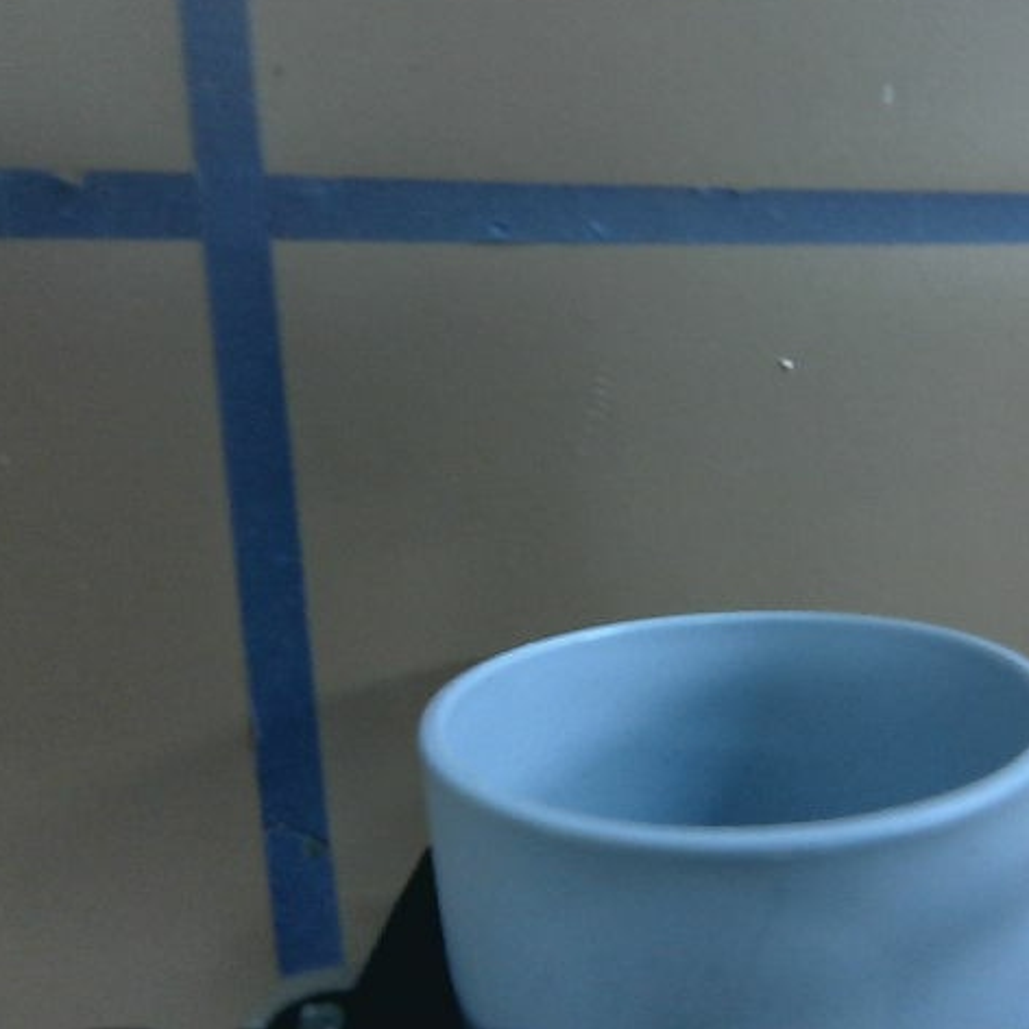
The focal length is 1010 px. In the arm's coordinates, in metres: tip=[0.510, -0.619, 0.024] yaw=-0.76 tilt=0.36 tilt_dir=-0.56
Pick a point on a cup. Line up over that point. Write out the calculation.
Cup: pixel (766, 746)
Going straight down, the gripper lands at: (675, 826)
Offset right in the image ≈ 0.008 m
Offset up in the image ≈ 0.018 m
Image right, in the arm's axes = (cos(yaw), sin(yaw)) = (cos(-0.76), sin(-0.76)) = (0.725, -0.689)
Image up, in the arm's axes = (-sin(yaw), cos(yaw)) = (0.689, 0.725)
Move = offset right * image right + offset up * image up = 0.008 * (0.725, -0.689) + 0.018 * (0.689, 0.725) = (0.018, 0.008) m
New position = tip + move = (0.510, -0.619) + (0.018, 0.008) = (0.528, -0.611) m
Length of the move = sqrt(0.018^2 + 0.008^2) = 0.01970 m
Already lined up (within 0.02 m)? 0.01970 < 0.02, so yes
